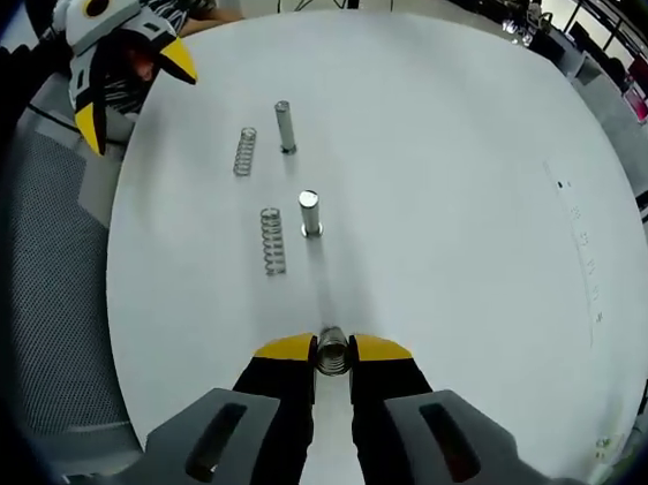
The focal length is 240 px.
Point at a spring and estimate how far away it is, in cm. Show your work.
Pixel: (272, 236)
Edges: (269, 207), (275, 273)
Apparent size = √((275 − 269)² + (273 − 207)²) = 66 px
True size ≈ 5.5 cm
Depth = focal length × true size ÷ apparent size = 240 × 5.5 ÷ 66 = 20.0 cm
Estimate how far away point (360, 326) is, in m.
0.170
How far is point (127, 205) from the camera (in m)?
0.205
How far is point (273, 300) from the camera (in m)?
0.177
